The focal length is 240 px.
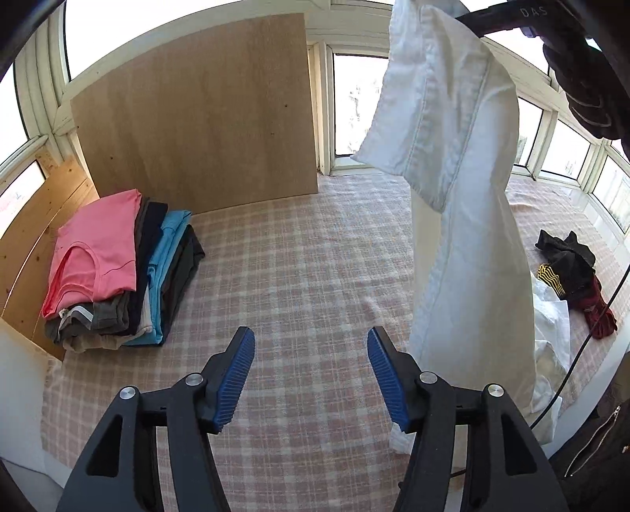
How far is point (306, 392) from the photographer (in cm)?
26.1

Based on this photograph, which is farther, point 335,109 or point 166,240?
point 335,109

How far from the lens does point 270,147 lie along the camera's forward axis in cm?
43.9

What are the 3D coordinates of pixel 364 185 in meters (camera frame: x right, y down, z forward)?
(0.123, -0.189, 0.537)

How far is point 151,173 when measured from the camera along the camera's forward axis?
0.415 m

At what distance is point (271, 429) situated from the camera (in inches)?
9.08

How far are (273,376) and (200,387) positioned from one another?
229mm

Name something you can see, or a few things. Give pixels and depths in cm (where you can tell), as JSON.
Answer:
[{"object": "checked bed", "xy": [306, 255], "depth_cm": 40.2}, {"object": "white shirt", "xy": [464, 204]}]

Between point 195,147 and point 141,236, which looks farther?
point 195,147

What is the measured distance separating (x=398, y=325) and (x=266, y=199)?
377 millimetres

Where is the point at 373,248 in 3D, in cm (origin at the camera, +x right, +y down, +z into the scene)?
(10.7, -3.0, 40.6)

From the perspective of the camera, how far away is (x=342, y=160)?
0.589m

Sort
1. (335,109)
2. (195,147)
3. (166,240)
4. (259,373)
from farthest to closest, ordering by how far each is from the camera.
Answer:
1. (335,109)
2. (195,147)
3. (166,240)
4. (259,373)

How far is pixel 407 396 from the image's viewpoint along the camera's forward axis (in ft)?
0.222

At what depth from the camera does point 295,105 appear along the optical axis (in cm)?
38.8

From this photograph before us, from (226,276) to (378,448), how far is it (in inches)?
13.22

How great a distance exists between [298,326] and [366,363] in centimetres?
10.4

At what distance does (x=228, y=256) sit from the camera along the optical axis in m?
0.411
